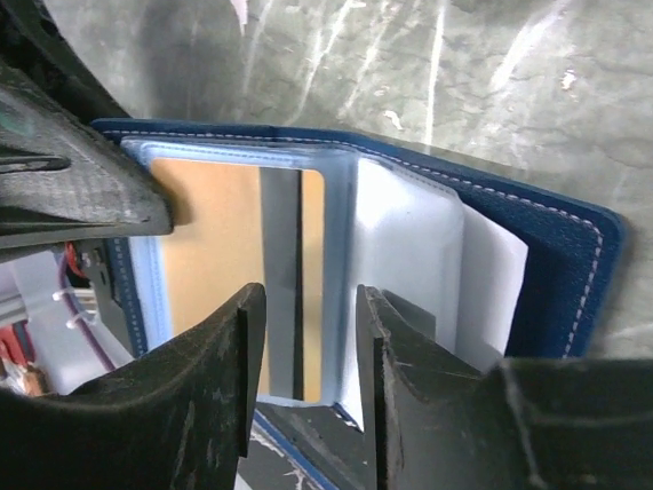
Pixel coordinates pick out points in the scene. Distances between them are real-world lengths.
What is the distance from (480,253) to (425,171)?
2.6 centimetres

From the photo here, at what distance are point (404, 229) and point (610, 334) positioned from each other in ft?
0.173

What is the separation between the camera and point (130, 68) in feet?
0.784

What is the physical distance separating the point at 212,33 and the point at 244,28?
21mm

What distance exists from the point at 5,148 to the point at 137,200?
0.045 metres

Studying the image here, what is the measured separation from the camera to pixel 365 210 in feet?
0.460

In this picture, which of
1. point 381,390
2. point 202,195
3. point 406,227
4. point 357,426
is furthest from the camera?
point 357,426

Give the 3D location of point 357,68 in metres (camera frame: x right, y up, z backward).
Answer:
(0.009, 0.049, -0.137)

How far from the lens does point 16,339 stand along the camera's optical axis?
2.311ft

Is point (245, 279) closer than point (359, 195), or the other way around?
point (359, 195)

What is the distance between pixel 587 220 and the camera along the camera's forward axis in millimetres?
101

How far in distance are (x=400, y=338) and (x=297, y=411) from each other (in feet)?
0.423

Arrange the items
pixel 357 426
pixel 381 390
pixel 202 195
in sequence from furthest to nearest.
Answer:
pixel 357 426 > pixel 202 195 > pixel 381 390

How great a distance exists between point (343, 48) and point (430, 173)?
45 mm

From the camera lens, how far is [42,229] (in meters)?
0.157

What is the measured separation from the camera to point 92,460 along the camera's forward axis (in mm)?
53

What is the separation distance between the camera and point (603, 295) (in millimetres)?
103

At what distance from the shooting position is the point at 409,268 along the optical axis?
132 mm

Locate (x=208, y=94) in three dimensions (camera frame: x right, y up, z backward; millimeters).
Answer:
(-46, 59, -195)

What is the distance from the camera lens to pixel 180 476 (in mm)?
75

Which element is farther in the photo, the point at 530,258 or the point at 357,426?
the point at 357,426

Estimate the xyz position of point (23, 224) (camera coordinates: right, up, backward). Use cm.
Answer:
(-9.8, 0.6, -16.0)

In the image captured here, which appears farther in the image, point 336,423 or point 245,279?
point 336,423
